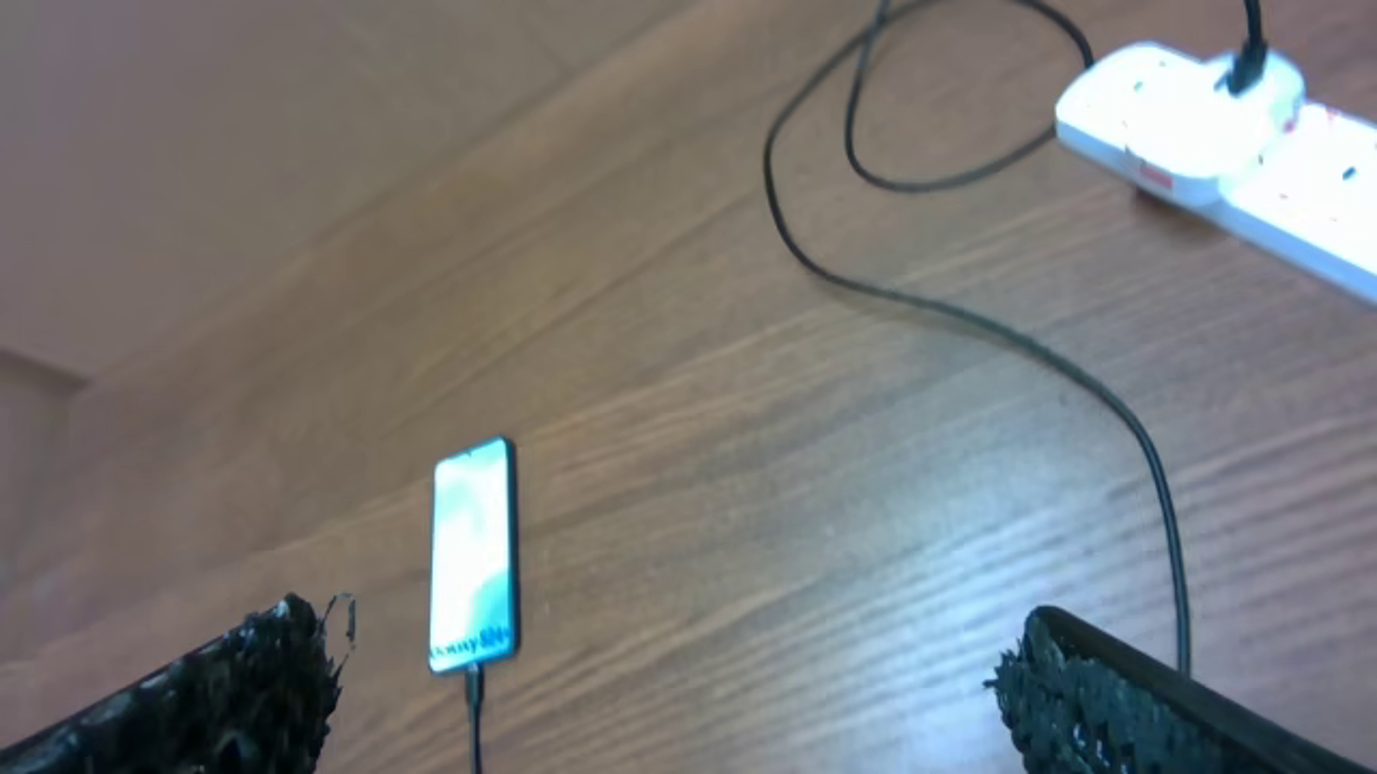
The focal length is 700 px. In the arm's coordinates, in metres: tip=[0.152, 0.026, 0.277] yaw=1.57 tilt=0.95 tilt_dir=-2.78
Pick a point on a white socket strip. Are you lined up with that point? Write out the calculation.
White socket strip: at (1259, 158)
Spot straight below the gripper: (957, 687)
Gap right in the picture ≈ 0.175 m
Gap up in the picture ≈ 0.227 m
Picture right, in the arm's axes = (cos(yaw), sin(yaw)) = (cos(1.57), sin(1.57)) = (0.001, 1.000)
Picture up, in the arm's axes = (-sin(yaw), cos(yaw)) = (-1.000, 0.001)
Move = gap right · picture right + gap up · picture up = 0.175 · (0.001, 1.000) + 0.227 · (-1.000, 0.001) = (-0.227, 0.175) m
New position = tip + move = (0.152, 0.026) + (-0.227, 0.175) = (-0.075, 0.201) m
Length of the move = √((-0.227)² + 0.175²) = 0.287 m
Lined up (within 0.02 m)? 0.287 ≥ 0.02, so no
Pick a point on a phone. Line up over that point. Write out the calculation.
Phone: at (476, 611)
Spot straight below the gripper: (957, 687)
Gap right in the picture ≈ -0.305 m
Gap up in the picture ≈ 0.050 m
Picture right, in the arm's axes = (cos(yaw), sin(yaw)) = (cos(1.57), sin(1.57)) = (0.001, 1.000)
Picture up, in the arm's axes = (-sin(yaw), cos(yaw)) = (-1.000, 0.001)
Move = gap right · picture right + gap up · picture up = -0.305 · (0.001, 1.000) + 0.050 · (-1.000, 0.001) = (-0.050, -0.305) m
New position = tip + move = (0.152, 0.026) + (-0.050, -0.305) = (0.102, -0.279) m
Length of the move = √((-0.050)² + (-0.305)²) = 0.309 m
Lined up already (within 0.02 m)? 0.309 ≥ 0.02, so no
